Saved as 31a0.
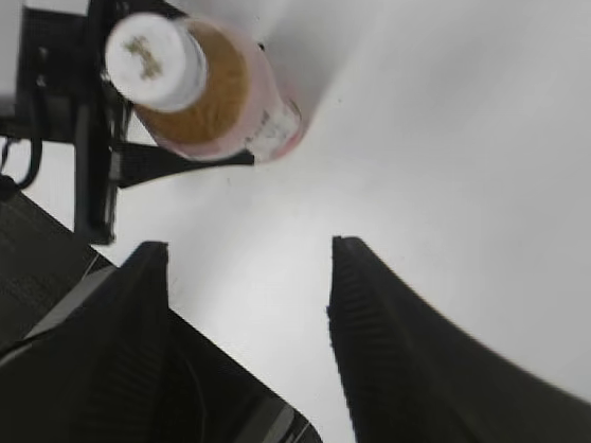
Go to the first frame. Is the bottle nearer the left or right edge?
left
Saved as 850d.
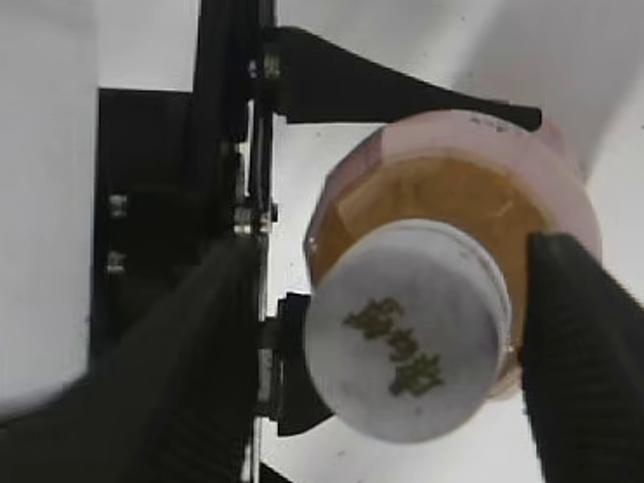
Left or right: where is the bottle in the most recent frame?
right
